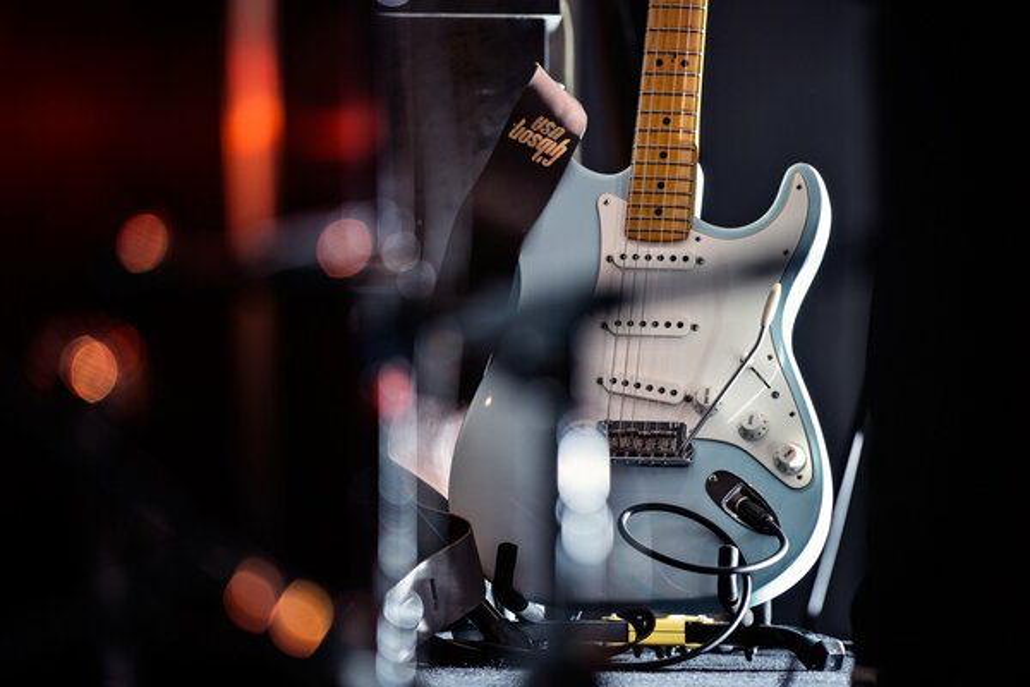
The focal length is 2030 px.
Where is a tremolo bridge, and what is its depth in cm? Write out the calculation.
Position in the image: (648, 442)
Opposite edges: (601, 430), (690, 450)
Apparent size = √((690 − 601)² + (450 − 430)²) = 91 px
Physical size ≈ 7.3 cm
Distance = focal length × physical size ÷ apparent size = 2030 × 7.3 ÷ 91 = 162.8 cm
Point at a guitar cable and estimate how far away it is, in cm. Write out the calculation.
Position in the image: (740, 510)
Opposite edges: (618, 529), (788, 541)
Apparent size = √((788 − 618)² + (541 − 529)²) = 170 px
Physical size ≈ 13.4 cm
Distance = focal length × physical size ÷ apparent size = 2030 × 13.4 ÷ 170 = 160.0 cm
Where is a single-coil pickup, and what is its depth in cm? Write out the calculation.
Position in the image: (654, 260)
Opposite edges: (605, 258), (702, 260)
Apparent size = √((702 − 605)² + (260 − 258)²) = 97 px
Physical size ≈ 8.0 cm
Distance = focal length × physical size ÷ apparent size = 2030 × 8.0 ÷ 97 = 167.4 cm
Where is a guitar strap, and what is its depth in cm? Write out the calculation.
Position in the image: (491, 267)
Opposite edges: (419, 638), (543, 71)
Apparent size = √((543 − 419)² + (638 − 71)²) = 580 px
Physical size ≈ 47.7 cm
Distance = focal length × physical size ÷ apparent size = 2030 × 47.7 ÷ 580 = 166.9 cm
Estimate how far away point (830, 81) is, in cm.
179.2
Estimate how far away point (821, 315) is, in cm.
179.6
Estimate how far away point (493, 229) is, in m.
1.671
